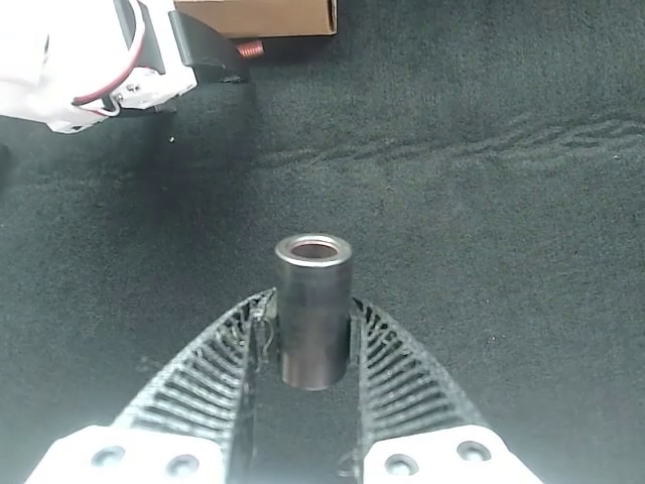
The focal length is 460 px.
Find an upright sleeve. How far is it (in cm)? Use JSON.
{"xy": [313, 273], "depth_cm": 10.6}
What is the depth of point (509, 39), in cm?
26.9
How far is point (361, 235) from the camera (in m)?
0.26
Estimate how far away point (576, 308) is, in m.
0.25
